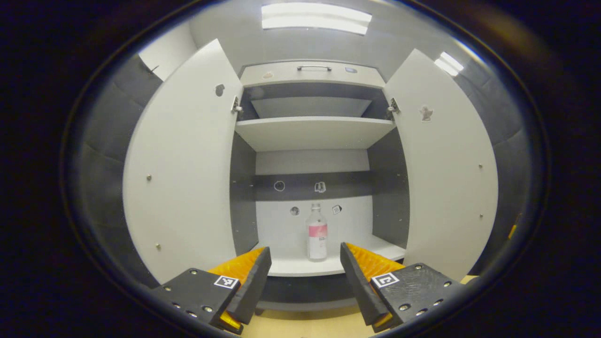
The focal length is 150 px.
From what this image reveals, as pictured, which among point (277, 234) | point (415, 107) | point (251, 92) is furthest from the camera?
point (277, 234)

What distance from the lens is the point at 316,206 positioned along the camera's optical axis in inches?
16.35

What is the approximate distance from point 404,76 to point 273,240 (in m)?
0.81

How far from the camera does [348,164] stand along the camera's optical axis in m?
0.62

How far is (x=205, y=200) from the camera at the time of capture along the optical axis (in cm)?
23.9

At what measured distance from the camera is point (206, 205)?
0.24m

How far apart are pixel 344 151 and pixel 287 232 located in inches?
18.00

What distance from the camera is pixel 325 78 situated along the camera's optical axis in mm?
395

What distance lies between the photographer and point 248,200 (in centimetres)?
49.9

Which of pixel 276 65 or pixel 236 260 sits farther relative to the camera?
pixel 276 65

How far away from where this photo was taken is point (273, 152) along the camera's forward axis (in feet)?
2.06

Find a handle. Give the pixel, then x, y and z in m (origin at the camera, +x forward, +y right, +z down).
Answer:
(313, 68), at (0.410, 0.048, -0.415)

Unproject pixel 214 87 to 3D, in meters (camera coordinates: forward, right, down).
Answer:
(0.241, -0.190, -0.211)

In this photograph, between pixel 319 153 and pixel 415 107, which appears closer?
pixel 415 107

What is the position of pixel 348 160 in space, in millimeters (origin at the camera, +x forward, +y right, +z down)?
(625, 209, -53)

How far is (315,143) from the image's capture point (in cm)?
56.0

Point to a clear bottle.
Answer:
(316,233)

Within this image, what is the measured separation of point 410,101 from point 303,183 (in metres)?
0.51

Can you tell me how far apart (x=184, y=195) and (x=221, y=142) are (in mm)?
178
